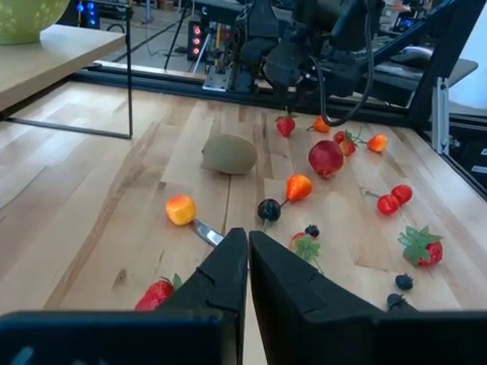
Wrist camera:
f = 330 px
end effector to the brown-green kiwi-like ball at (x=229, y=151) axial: 316 millimeters
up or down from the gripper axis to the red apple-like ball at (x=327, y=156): down
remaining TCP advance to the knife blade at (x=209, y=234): 200 millimeters
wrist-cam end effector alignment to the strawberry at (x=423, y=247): 194 millimeters right, then 114 millimeters down
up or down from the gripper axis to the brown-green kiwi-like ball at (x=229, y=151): down
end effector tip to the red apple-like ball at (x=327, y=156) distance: 371 millimeters
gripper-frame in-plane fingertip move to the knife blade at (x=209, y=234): 20 millimeters left, then 105 millimeters down
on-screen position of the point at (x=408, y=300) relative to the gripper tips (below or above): below
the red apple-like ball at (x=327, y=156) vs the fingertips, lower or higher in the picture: higher
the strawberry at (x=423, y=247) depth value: 326 millimeters
